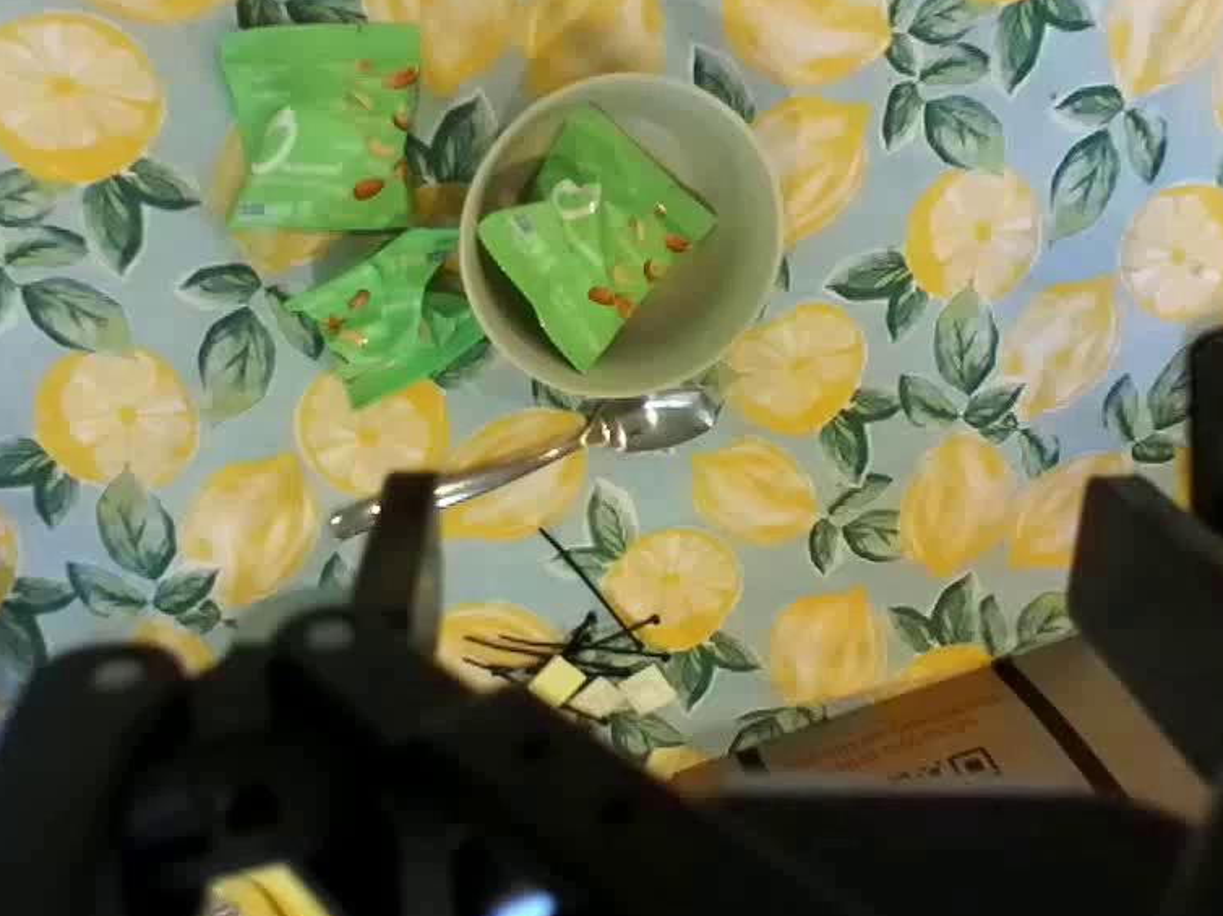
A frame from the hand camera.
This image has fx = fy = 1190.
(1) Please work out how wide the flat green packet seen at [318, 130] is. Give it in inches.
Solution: 3.0 inches
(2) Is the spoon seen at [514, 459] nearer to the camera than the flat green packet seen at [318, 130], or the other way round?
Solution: the flat green packet
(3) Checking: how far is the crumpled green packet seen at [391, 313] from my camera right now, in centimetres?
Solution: 54.9 centimetres
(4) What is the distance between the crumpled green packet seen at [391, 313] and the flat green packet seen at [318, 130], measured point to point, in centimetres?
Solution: 8.8 centimetres
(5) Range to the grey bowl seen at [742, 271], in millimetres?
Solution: 557 millimetres
